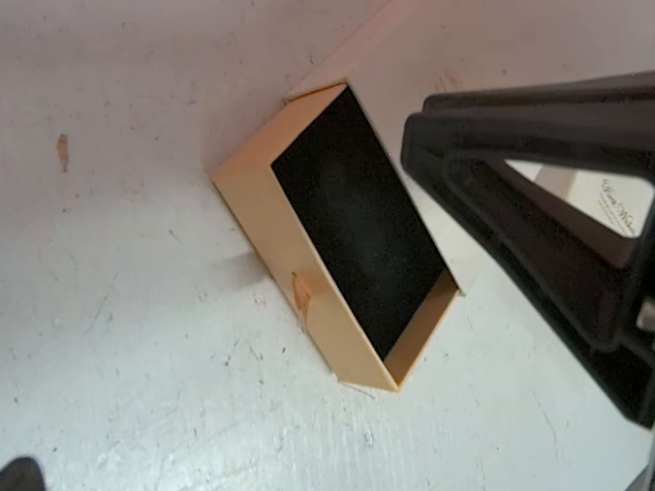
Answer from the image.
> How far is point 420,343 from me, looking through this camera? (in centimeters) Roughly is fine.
Depth: 23 cm.
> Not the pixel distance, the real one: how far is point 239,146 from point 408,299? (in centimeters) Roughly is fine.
Looks like 8 cm.
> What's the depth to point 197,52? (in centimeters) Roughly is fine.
21 cm or so.
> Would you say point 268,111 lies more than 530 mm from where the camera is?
no
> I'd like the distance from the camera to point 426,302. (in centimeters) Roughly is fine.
25 cm, roughly.
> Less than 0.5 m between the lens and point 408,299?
yes
